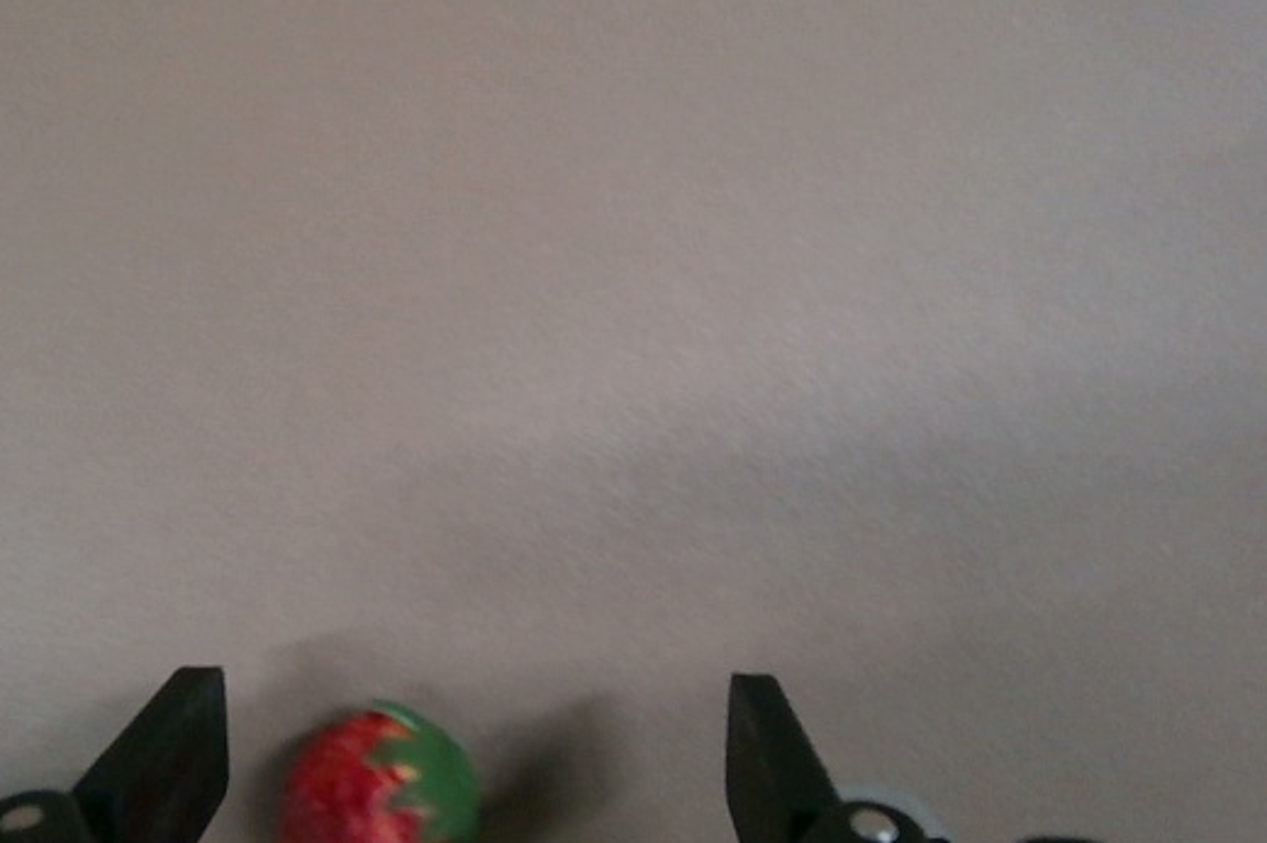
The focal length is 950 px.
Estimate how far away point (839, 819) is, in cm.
11.0
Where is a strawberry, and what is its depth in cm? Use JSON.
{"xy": [378, 800], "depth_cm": 15.3}
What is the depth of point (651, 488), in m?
0.192
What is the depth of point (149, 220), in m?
0.184
